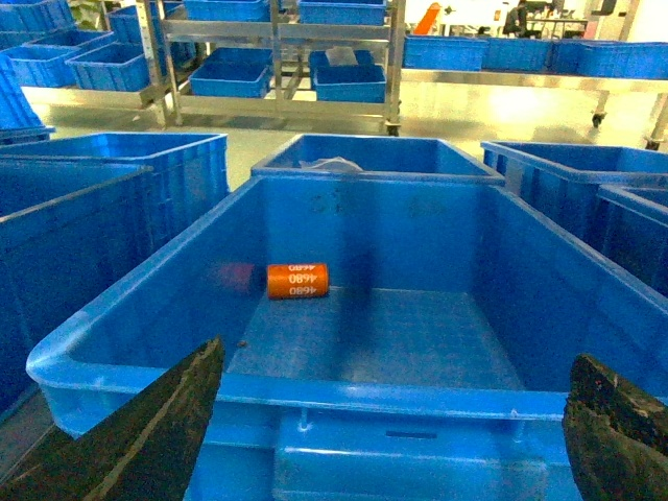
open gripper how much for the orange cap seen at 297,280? Looks like 4.4 cm.
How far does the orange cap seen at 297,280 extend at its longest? around 7.9 cm
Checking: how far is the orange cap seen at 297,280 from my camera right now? About 55.1 cm.
